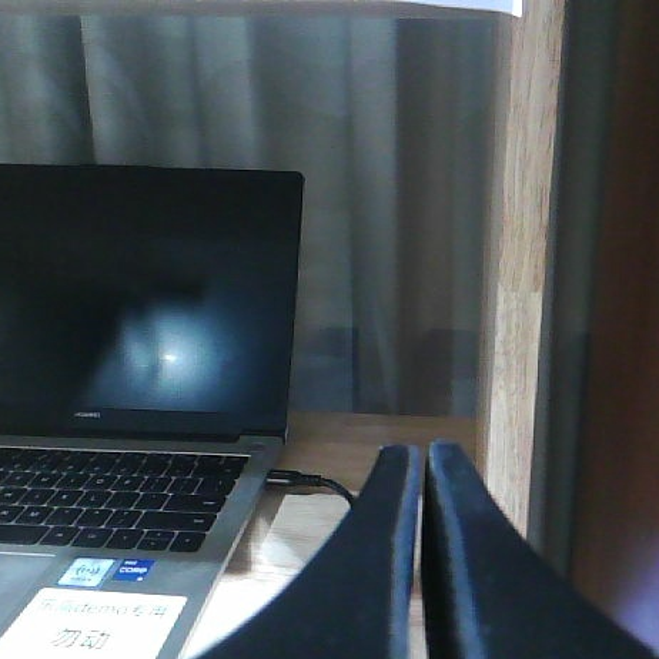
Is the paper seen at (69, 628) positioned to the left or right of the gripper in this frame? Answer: The paper seen at (69, 628)? left.
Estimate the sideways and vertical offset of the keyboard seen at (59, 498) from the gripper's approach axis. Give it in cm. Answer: It's 22.8cm left and 20.0cm down in the gripper's frame.
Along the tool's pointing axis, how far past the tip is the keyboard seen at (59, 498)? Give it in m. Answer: 0.286m or so.
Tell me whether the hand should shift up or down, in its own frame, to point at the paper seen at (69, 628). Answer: In gripper coordinates, the vertical direction toward the paper seen at (69, 628) is down.
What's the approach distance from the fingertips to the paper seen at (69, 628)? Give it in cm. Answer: Looks like 17.3cm.
